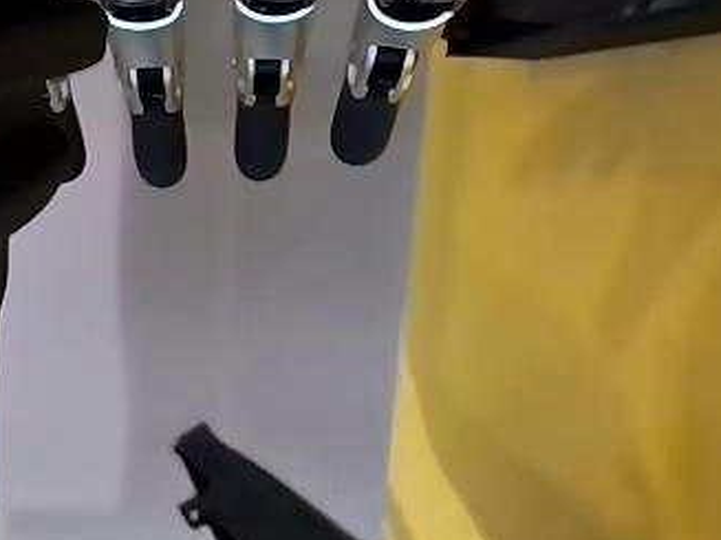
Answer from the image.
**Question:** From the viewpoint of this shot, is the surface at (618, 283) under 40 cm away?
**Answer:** yes

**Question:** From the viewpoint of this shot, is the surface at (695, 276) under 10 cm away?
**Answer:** no

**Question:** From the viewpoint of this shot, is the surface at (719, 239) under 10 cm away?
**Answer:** no

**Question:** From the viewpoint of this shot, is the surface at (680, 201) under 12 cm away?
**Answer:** no

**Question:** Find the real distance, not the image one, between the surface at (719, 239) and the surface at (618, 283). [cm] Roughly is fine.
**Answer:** Somewhere around 5 cm.

